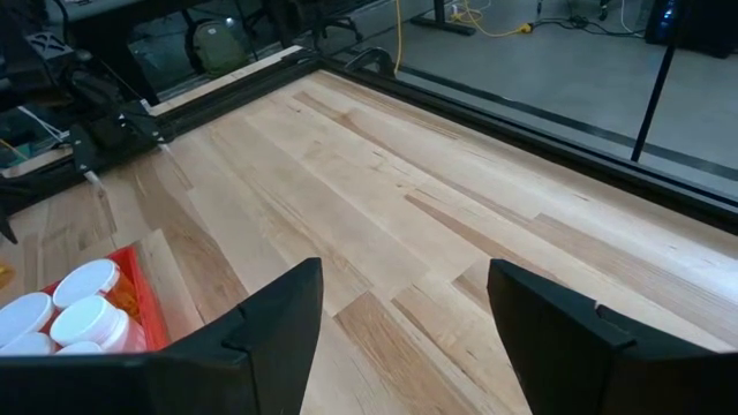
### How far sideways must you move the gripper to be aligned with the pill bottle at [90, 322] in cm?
20.5 cm left

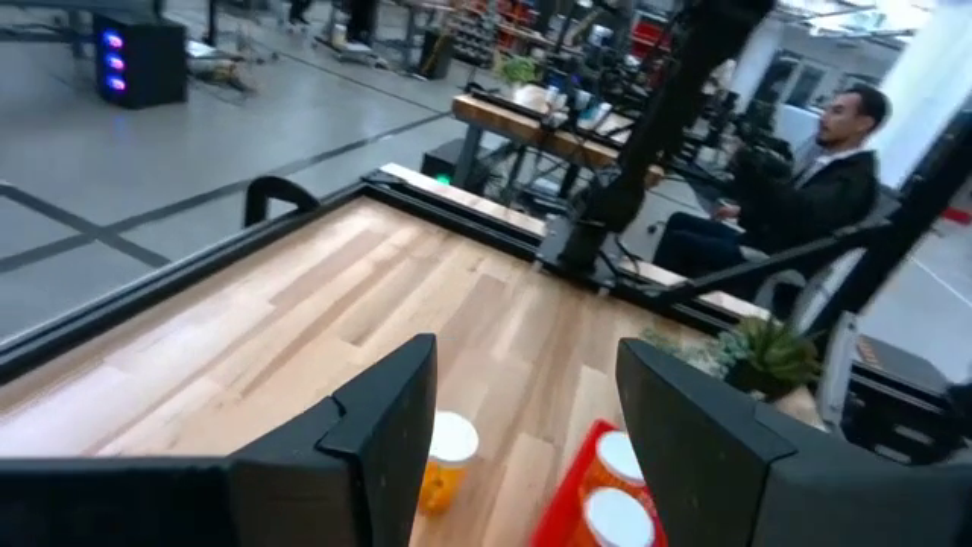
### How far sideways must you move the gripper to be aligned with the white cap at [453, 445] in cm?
3.6 cm left

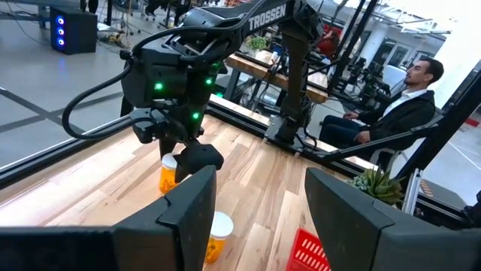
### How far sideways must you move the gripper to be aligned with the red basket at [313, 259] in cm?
10.2 cm right

